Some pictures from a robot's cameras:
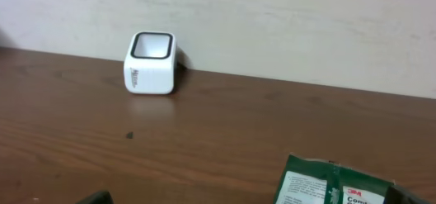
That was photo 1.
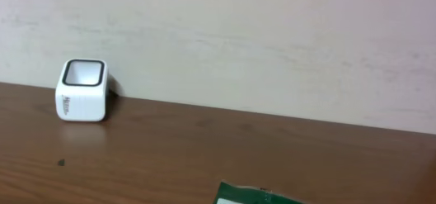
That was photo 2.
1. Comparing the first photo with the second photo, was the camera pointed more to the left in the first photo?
Yes.
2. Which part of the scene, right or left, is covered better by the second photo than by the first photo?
Right.
